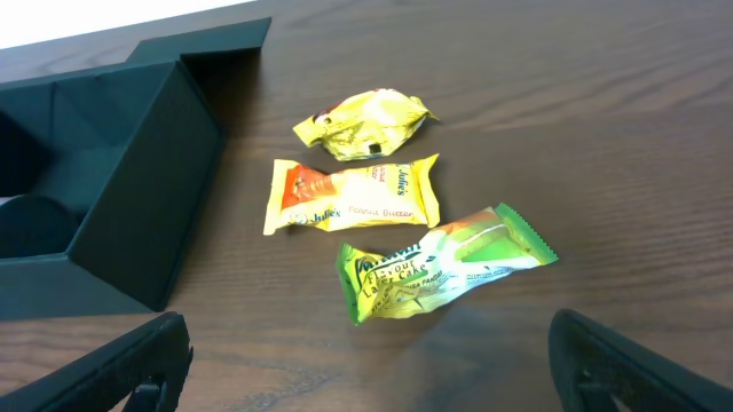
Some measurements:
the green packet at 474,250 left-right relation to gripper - right
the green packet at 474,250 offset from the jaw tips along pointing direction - 11 cm
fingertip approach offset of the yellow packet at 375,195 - 16 cm
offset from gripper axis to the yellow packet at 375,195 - right 1 cm; down 3 cm
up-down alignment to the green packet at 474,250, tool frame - down 4 cm
